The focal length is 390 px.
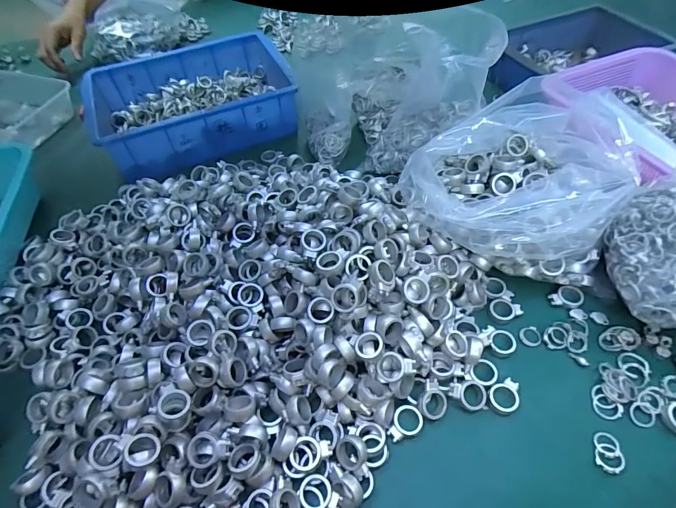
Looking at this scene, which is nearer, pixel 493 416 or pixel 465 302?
pixel 493 416

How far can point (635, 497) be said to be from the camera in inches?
12.13

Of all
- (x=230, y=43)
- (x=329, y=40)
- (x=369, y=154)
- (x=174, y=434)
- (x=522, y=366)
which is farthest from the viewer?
(x=329, y=40)

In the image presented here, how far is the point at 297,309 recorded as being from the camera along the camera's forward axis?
1.222ft

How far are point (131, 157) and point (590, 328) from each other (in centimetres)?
59.0

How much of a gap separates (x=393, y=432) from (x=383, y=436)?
0.015 m

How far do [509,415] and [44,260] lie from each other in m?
0.514

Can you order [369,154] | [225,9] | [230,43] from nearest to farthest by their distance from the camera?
[369,154]
[230,43]
[225,9]

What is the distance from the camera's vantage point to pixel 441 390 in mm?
355

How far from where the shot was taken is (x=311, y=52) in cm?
75.4

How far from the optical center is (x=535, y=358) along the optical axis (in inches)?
15.05

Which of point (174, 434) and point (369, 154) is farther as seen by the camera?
point (369, 154)

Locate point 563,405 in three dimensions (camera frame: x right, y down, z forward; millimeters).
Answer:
(204, 138, 353)

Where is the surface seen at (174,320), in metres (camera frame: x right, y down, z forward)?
(-0.161, 0.065, 0.385)

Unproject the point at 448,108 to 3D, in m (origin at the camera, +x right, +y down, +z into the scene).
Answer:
(0.157, -0.206, 0.551)

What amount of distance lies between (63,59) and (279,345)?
0.698 metres

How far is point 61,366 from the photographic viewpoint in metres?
0.369

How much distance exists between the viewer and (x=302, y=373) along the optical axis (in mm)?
355

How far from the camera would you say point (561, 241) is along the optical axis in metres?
0.392

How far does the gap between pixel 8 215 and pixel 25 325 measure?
14.9cm

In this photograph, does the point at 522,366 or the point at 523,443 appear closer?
the point at 523,443

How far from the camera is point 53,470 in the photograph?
13.53 inches

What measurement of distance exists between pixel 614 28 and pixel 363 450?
0.831 metres
